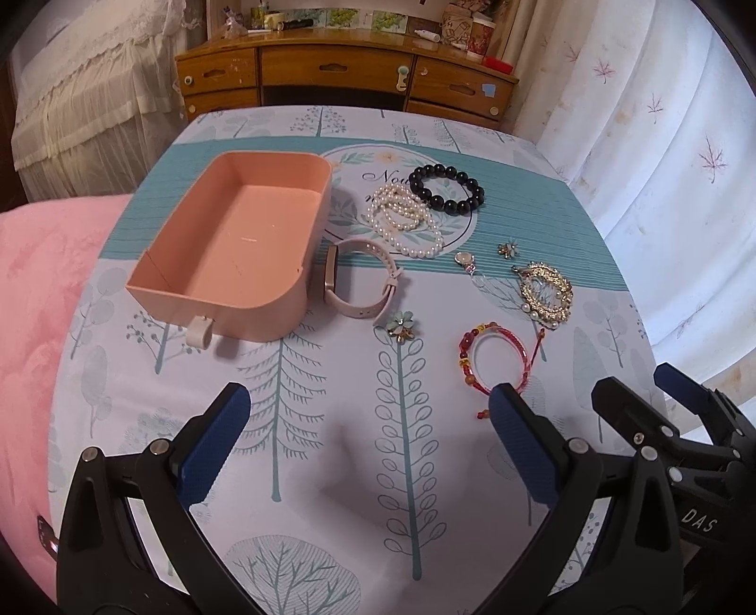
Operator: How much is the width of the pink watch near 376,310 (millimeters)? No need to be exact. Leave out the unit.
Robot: 56
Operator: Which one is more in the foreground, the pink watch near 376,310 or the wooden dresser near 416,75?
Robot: pink watch
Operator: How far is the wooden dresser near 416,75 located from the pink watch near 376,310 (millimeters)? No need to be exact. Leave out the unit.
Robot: 870
